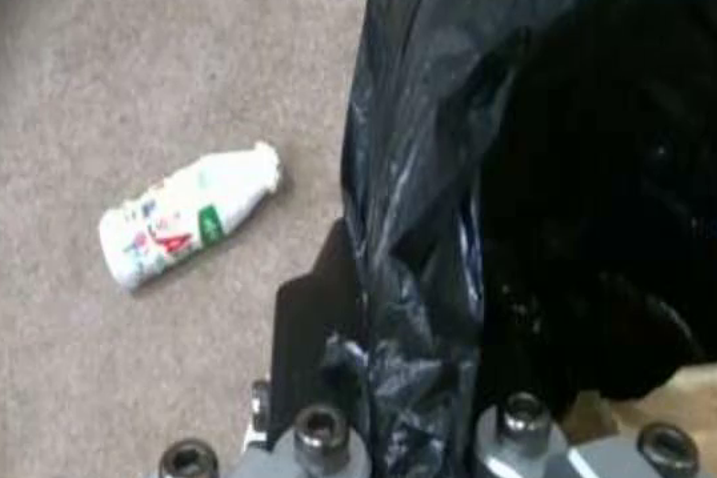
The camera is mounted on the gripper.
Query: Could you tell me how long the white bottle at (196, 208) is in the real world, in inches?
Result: It's 5.7 inches long.
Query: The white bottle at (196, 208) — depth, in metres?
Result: 0.501 metres from the camera.
